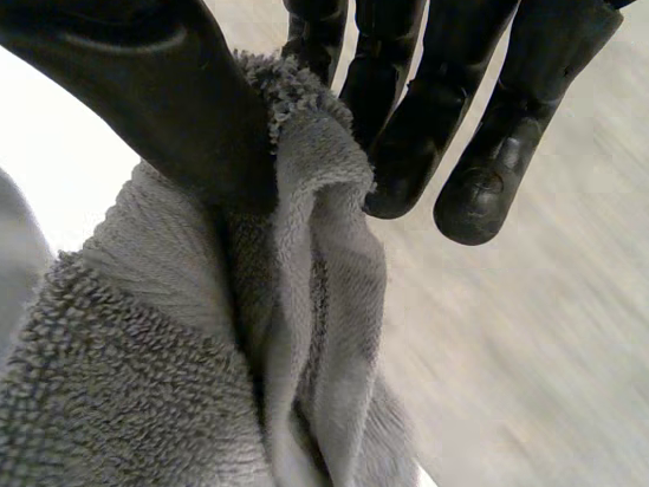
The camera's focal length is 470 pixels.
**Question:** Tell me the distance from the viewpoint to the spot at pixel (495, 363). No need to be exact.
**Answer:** 54 cm

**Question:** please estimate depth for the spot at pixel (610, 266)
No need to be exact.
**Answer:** 50 cm

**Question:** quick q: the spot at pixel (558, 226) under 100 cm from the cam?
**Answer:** yes

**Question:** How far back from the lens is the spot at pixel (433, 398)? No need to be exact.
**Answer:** 56 cm

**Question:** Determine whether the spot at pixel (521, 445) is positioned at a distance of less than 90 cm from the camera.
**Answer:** yes

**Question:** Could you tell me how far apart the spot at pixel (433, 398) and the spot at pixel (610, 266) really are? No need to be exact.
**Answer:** 25 cm

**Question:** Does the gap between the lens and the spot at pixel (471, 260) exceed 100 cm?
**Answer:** no

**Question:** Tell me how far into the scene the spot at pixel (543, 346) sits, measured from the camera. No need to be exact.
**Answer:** 52 cm

